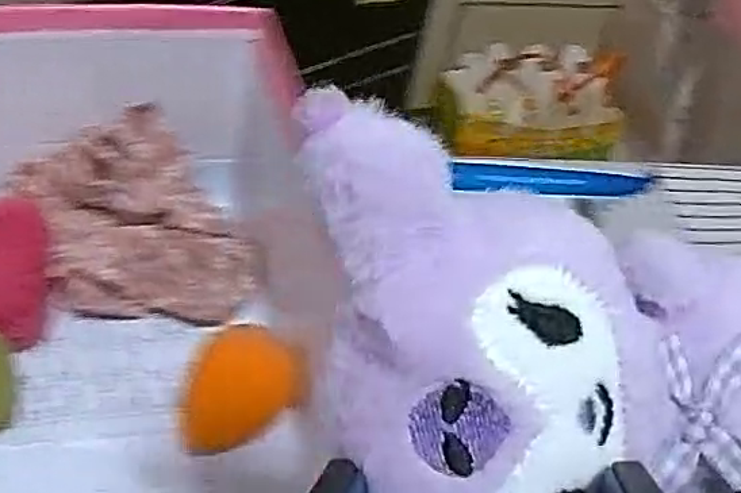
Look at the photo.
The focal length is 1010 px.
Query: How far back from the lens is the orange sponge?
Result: 37.3 centimeters
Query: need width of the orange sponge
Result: 5.3 centimeters
